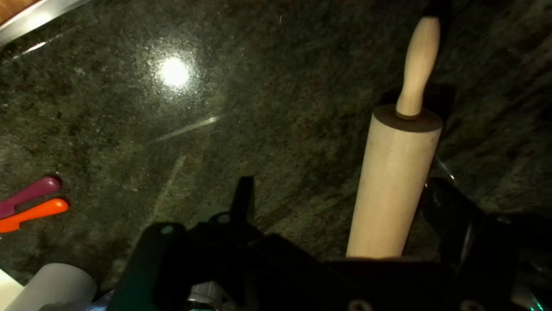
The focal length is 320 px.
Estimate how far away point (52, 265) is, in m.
0.499
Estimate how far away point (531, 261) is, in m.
0.111
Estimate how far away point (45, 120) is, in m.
0.358
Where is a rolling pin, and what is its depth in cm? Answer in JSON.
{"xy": [405, 125], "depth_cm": 27.8}
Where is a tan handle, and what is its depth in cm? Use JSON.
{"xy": [424, 41], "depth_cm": 25.8}
